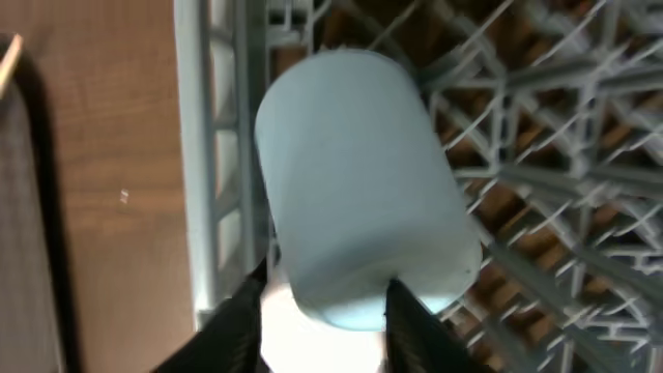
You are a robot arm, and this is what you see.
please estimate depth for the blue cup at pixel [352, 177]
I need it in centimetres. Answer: 10.2 cm.
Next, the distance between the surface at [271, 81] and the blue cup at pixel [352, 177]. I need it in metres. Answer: It comes to 0.134 m.
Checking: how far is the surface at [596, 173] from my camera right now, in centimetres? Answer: 20.5 cm.
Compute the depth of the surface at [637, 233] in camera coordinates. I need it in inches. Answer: Depth: 8.3 in.
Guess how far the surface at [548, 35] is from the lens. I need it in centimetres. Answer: Approximately 19.9 cm.
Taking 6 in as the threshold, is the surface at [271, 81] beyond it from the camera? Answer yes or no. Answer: yes
